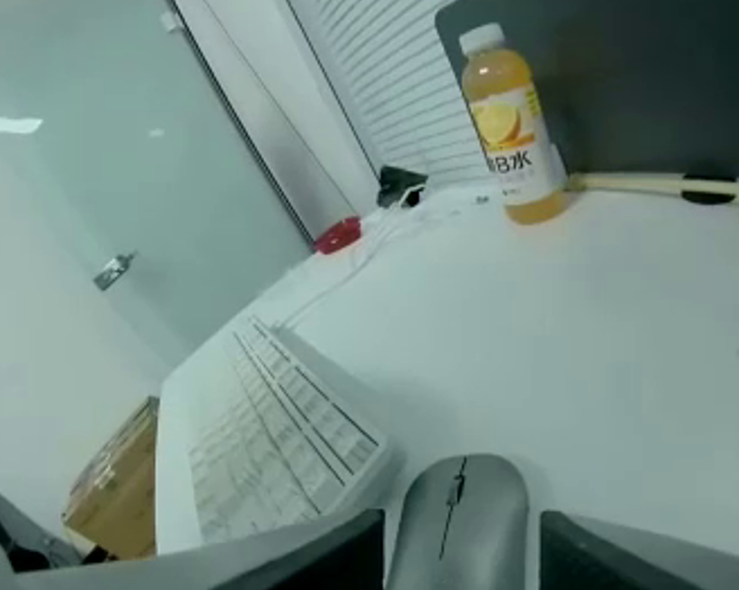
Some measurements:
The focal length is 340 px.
Query: Order point (589, 257) and point (291, 181) by distance to the camera: which is closest?
A) point (589, 257) B) point (291, 181)
Result: A) point (589, 257)
Query: Could you work out the distance between point (715, 262) and point (713, 336)?
A) 13.4 cm B) 3.0 cm C) 8.1 cm D) 4.9 cm
Result: C) 8.1 cm
Query: Is point (595, 244) out past 20 cm from the camera?
A) No B) Yes
Result: B) Yes
Query: Point (397, 158) closer than point (715, 262)?
A) Yes B) No
Result: B) No
Query: is point (713, 336) more distant from the lens than point (627, 124)
A) No B) Yes
Result: A) No
